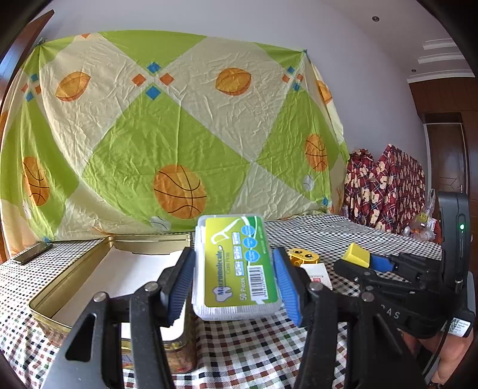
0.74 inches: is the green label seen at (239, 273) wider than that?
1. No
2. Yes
2
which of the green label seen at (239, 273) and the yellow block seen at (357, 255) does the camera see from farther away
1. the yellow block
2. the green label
1
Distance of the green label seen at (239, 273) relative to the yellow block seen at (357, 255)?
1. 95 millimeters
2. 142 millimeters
2
